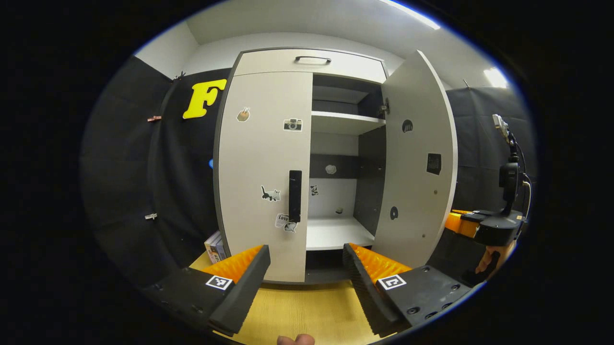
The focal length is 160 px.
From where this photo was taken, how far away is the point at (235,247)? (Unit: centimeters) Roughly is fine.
41 cm.
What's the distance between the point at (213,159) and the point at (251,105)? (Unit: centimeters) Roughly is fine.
20 cm.
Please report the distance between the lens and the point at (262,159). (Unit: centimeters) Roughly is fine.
39 cm.
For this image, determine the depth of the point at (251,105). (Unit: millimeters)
368 mm.
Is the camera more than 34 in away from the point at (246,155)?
No.
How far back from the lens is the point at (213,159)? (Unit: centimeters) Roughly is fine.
37 cm.
